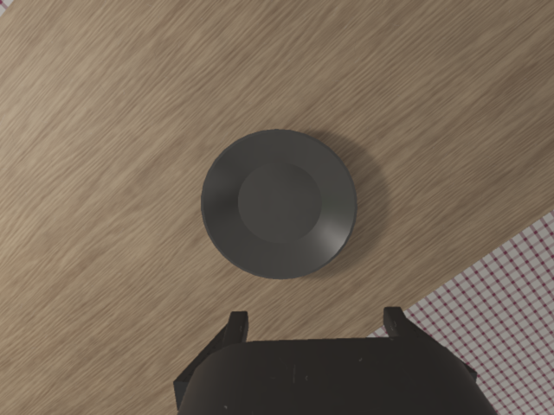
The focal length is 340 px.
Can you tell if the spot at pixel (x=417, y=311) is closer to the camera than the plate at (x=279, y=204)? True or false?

false

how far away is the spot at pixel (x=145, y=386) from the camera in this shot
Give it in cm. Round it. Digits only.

48

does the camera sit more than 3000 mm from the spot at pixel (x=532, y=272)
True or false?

false

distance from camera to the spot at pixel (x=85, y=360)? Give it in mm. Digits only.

477

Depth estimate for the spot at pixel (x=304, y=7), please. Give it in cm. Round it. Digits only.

34

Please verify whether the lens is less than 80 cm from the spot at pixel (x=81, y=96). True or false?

true

